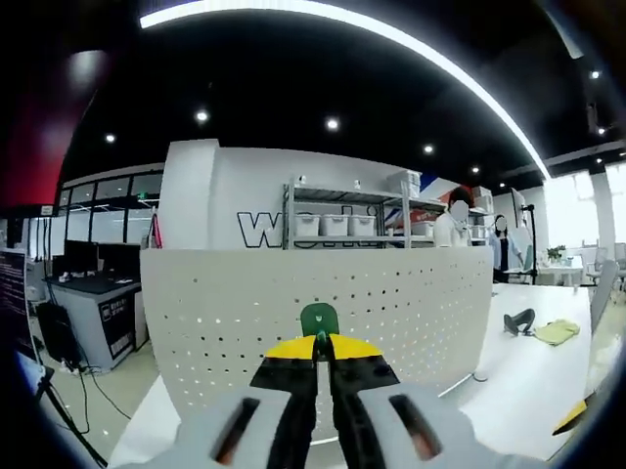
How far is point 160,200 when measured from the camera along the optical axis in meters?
1.974

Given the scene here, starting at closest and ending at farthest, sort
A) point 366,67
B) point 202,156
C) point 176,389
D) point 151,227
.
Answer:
1. point 176,389
2. point 366,67
3. point 151,227
4. point 202,156

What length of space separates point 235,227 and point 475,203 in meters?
4.875

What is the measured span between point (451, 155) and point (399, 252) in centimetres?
430.5

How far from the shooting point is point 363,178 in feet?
10.249

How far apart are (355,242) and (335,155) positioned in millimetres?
1369

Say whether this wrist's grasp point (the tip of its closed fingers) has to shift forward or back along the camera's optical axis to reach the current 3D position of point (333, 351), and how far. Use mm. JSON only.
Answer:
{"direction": "back", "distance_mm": 36}

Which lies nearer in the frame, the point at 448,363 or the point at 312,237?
the point at 448,363

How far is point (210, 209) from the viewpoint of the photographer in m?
2.320

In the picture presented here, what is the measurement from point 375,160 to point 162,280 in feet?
11.566

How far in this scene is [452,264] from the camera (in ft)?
1.113

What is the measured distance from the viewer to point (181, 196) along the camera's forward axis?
2.063m

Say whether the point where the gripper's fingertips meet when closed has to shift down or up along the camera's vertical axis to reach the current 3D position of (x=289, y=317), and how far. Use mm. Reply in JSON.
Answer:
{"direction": "down", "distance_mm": 50}

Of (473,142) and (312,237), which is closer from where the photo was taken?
(312,237)

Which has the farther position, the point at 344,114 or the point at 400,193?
the point at 400,193

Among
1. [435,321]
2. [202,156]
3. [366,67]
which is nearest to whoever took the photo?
[435,321]

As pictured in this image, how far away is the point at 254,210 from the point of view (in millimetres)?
2600

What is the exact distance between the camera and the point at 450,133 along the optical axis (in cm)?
266.3

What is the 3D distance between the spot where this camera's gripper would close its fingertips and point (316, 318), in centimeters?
0.8

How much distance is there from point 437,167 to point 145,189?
563.8 cm

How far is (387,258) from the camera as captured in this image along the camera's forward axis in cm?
29.5

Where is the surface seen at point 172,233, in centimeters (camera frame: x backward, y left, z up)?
(-200.2, 172.0, 7.1)

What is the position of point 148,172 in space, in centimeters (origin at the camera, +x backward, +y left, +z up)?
(-244.4, 284.3, 111.2)

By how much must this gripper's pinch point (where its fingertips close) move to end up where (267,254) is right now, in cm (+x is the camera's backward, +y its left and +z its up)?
(-12.5, 6.0, 3.1)

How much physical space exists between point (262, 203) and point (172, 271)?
2.536 meters

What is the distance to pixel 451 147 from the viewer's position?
3.034 meters

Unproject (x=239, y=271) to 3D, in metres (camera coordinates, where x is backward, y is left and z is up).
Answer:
(-0.238, 0.097, -0.039)
